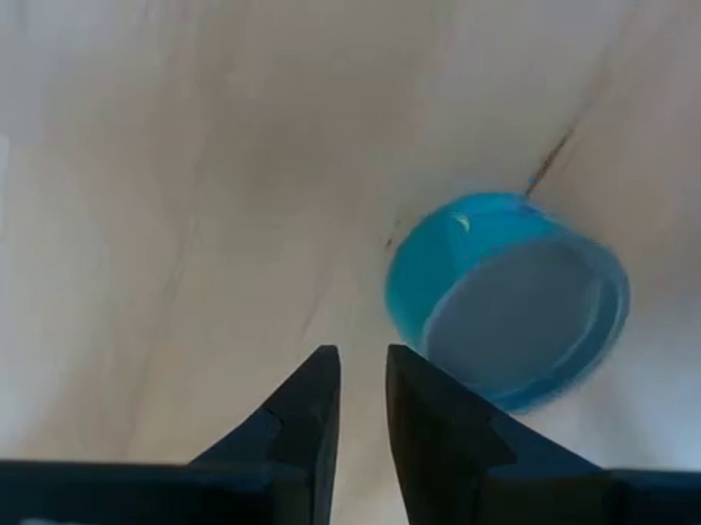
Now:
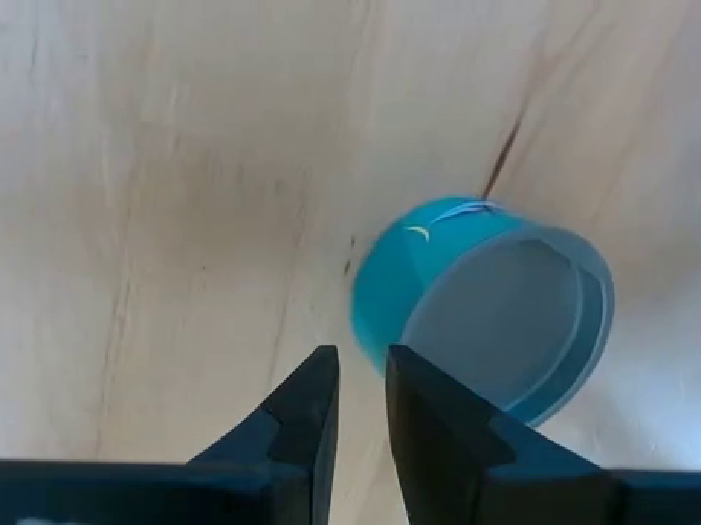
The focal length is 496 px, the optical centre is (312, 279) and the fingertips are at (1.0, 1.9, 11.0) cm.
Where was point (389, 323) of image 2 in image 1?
[421, 301]
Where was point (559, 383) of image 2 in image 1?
[565, 374]
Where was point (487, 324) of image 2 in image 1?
[509, 311]
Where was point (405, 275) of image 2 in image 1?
[442, 260]
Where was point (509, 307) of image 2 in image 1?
[532, 298]
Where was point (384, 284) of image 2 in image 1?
[420, 266]
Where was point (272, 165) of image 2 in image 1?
[336, 144]
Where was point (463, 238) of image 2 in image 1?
[500, 235]
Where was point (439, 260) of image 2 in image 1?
[475, 252]
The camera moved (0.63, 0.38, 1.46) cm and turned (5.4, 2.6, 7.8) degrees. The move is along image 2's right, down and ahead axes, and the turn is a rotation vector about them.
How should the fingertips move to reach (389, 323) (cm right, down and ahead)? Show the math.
Same point in image 1: (421, 301)
Lens distortion: small
Corrected for the turn = (421, 301) rotated by (-5.4, -2.6, -7.8) degrees = (404, 334)
Disparity in x = 404 - 389 = 15 px
Pixels from centre = 404 - 312 = 92 px
Depth = (focal length × move right - pixels from centre × move ahead) / disparity = (496 × 0.63 - 92 × 1.46) / 15 = (312.48 - 134.32) / 15 = 178.16 / 15 = 11.9 cm
Right of the camera = (x - centre x) × depth / focal length = (389 - 312) × 11.9 / 496 = 1.8 cm
Down from the camera = (y - centre y) × depth / focal length = (323 - 279) × 11.9 / 496 = 1.1 cm
From the fingertips = (right, down, depth) - fingertips = (1.8, 1.1, 11.9) - (1.0, 1.9, 11.0) = (0.8, -0.8, 0.9) cm
Between the fingers? maybe
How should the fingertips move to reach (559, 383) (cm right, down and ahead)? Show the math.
Same point in image 1: (565, 374)
Lens distortion: small
Corrected for the turn = (565, 374) rotated by (-5.4, -2.6, -7.8) degrees = (555, 387)
Disparity in x = 555 - 559 = -4 px, too small to triangulate
Depth by eye ≈ 14.2 cm
Right of the camera = (x - centre x) × depth / focal length = (559 - 312) × 14.2 / 496 = 7.1 cm
Down from the camera = (y - centre y) × depth / focal length = (383 - 279) × 14.2 / 496 = 3.0 cm
From the fingertips = (right, down, depth) - fingertips = (7.1, 3.0, 14.2) - (1.0, 1.9, 11.0) = (6.1, 1.1, 3.2) cm
Between the fingers? no
